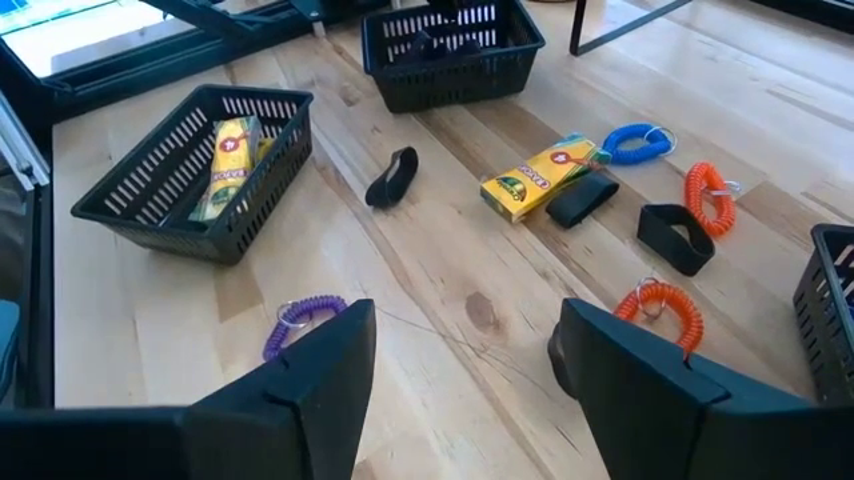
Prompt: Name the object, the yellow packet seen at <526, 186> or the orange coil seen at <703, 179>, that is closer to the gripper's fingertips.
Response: the yellow packet

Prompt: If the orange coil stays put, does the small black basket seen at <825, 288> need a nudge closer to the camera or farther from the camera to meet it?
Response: farther

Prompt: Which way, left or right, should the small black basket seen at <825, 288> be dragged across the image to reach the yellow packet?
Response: left

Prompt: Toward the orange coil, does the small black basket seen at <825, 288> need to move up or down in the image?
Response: up

